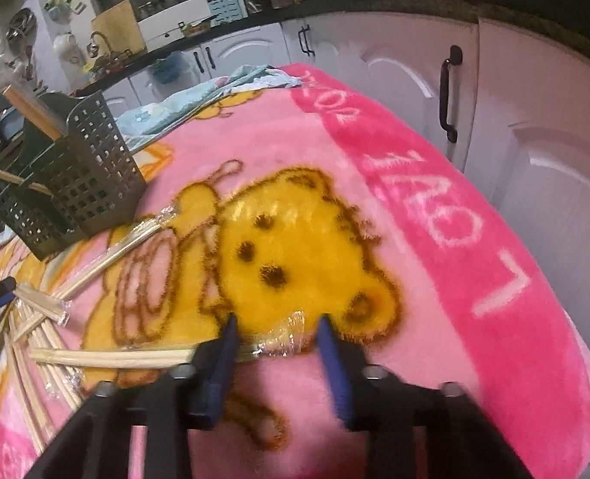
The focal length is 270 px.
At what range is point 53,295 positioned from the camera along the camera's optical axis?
0.16 metres

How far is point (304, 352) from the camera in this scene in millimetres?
112

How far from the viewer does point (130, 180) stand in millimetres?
223

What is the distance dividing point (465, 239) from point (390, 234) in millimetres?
49

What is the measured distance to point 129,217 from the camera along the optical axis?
0.21m

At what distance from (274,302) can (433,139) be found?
13.06 inches

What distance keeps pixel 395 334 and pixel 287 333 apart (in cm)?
5.1

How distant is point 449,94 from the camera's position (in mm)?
246

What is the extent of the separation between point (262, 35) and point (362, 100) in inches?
44.64

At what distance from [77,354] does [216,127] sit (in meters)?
0.30

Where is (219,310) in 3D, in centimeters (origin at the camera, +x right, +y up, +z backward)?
(-4.0, -3.8, -13.5)

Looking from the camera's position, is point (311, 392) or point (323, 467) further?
point (311, 392)

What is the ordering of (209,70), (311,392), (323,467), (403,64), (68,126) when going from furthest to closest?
1. (209,70)
2. (403,64)
3. (68,126)
4. (311,392)
5. (323,467)

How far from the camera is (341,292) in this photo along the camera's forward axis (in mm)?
130

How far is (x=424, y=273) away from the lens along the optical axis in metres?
0.13

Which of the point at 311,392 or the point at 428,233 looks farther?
the point at 428,233

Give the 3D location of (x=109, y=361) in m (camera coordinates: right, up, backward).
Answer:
(-0.106, -0.069, -0.113)

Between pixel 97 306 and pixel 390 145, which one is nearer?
pixel 97 306

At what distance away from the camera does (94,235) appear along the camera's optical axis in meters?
0.21

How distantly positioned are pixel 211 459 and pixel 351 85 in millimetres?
684

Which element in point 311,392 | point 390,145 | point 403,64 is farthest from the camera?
point 403,64

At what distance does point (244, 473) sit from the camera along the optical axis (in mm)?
76

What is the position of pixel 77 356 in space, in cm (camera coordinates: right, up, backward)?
(-13.9, -7.3, -11.5)
